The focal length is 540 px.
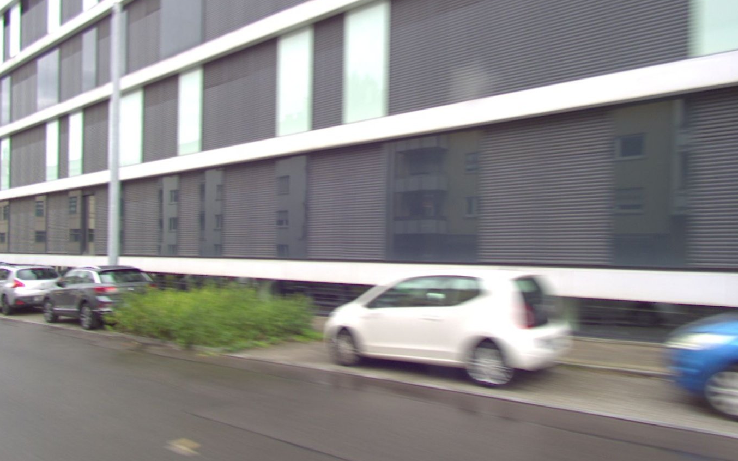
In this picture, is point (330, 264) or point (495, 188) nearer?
point (495, 188)

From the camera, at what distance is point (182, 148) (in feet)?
64.6

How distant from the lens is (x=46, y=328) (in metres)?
13.8

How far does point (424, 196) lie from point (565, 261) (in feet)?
12.0

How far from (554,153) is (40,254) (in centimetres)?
2659

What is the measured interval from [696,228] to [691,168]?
3.40 ft

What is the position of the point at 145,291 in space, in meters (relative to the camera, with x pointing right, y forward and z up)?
(-5.22, 12.41, -1.39)

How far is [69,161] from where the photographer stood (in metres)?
25.7

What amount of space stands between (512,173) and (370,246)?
4.12 m

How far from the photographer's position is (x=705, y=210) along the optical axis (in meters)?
9.66

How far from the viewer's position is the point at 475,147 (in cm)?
1241

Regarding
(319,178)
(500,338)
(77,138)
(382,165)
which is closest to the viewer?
(500,338)

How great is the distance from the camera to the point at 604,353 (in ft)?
29.2

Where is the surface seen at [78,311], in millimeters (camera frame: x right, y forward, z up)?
(-7370, 13415, -2012)

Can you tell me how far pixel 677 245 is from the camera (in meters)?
9.87

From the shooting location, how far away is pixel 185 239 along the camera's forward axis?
1940cm

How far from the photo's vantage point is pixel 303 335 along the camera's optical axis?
37.0 ft

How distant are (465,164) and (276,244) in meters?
6.58

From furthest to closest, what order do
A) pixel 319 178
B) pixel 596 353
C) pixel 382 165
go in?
pixel 319 178 → pixel 382 165 → pixel 596 353

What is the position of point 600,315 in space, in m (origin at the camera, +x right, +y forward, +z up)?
(4.46, 10.64, -1.60)

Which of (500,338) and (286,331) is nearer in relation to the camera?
(500,338)

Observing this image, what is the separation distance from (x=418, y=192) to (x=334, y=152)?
2.99 meters

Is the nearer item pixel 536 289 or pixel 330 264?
pixel 536 289
